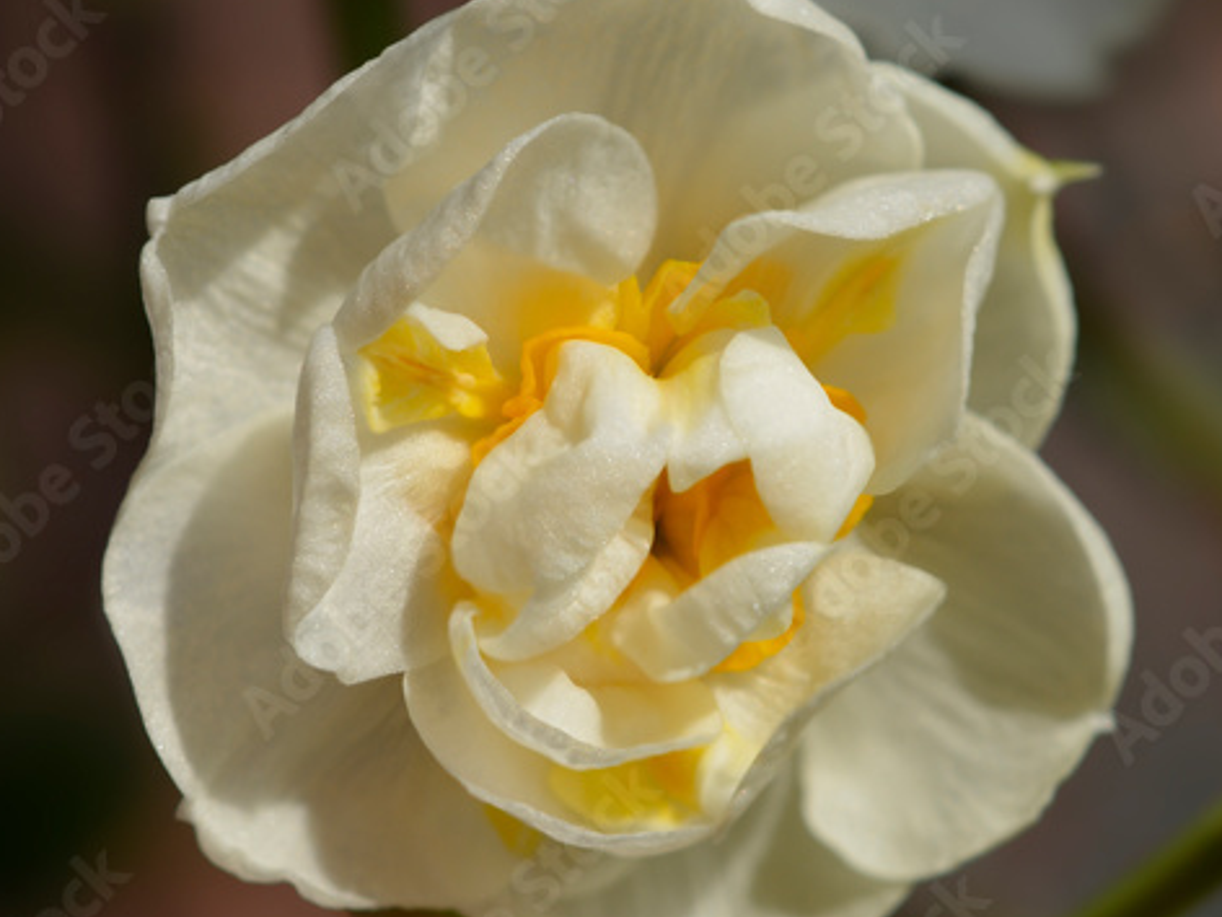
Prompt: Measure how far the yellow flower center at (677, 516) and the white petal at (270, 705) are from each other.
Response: 0.016 m.

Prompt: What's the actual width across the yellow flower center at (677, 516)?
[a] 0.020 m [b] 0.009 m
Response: a

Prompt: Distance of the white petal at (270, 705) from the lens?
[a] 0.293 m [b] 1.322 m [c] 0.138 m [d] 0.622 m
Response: c

